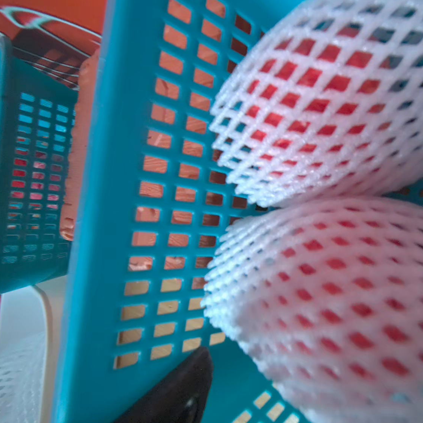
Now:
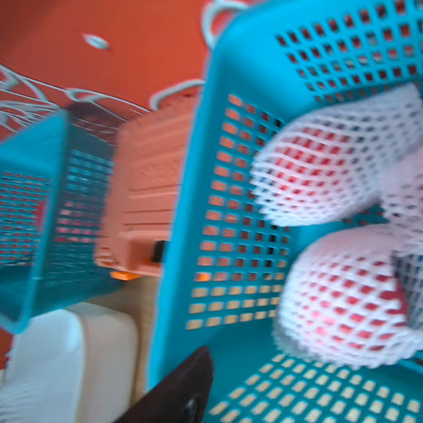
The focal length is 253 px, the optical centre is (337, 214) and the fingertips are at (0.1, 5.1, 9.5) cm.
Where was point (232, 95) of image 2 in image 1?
out of view
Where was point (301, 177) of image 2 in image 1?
[290, 115]
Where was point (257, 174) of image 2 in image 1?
[219, 113]
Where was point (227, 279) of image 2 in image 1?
[182, 287]
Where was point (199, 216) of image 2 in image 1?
[123, 190]
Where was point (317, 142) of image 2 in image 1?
[325, 41]
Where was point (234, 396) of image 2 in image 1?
out of view
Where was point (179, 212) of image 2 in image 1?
[85, 184]
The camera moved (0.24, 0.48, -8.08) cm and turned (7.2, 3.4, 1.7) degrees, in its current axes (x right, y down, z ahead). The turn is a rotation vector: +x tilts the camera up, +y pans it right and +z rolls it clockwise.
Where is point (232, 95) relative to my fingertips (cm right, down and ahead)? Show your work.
Match in image 1: out of view, so can't triangulate
Estimated depth ≈ 20.0 cm
Right of the camera ≈ -8.3 cm
Down from the camera ≈ -8.8 cm
From the fingertips = (right, down, depth) − fingertips = (-8.3, -8.8, 20.0) − (0.1, 5.1, 9.5) = (-8.4, -13.9, 10.5) cm
Between the fingers? no
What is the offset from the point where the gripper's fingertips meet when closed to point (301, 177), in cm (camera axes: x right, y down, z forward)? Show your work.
Match in image 1: (290, 115)
Lens distortion: small
Without the rotation = (290, 115) rotated by (-7.2, -3.4, -1.7) degrees = (274, 151)
Parallax in x = 274 − 301 = -27 px
Pixels from centre = 274 − 337 = -63 px
Depth = (focal length × move right − pixels from centre × move ahead) / parallax = (253 × 0.24 − (-63) × (-8.08)) / (-27) = (60.72 − 509.04) / (-27) = -448.32 / (-27) = 16.6 cm
Right of the camera = (x − centre x) × depth / focal length = (301 − 337) × 16.6 / 253 = -2.4 cm
Down from the camera = (y − centre y) × depth / focal length = (177 − 214) × 16.6 / 253 = -2.4 cm
From the fingertips = (right, down, depth) − fingertips = (-2.4, -2.4, 16.6) − (0.1, 5.1, 9.5) = (-2.5, -7.5, 7.1) cm
Between the fingers? no
